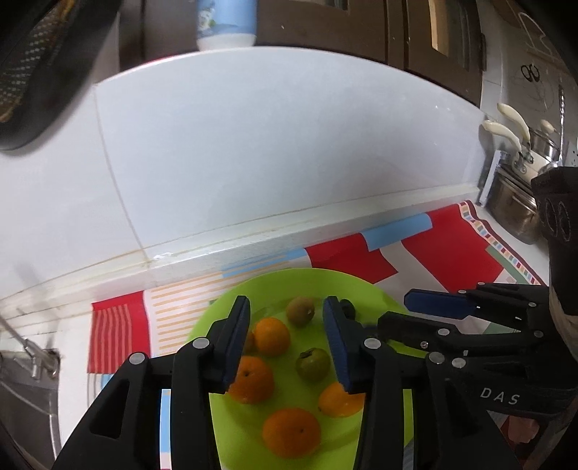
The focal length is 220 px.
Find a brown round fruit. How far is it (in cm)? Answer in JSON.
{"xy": [300, 310], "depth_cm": 20.0}
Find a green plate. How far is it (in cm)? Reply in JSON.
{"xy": [237, 423], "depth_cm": 12.8}
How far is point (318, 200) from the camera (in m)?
0.265
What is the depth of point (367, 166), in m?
0.258
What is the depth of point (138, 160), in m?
0.158
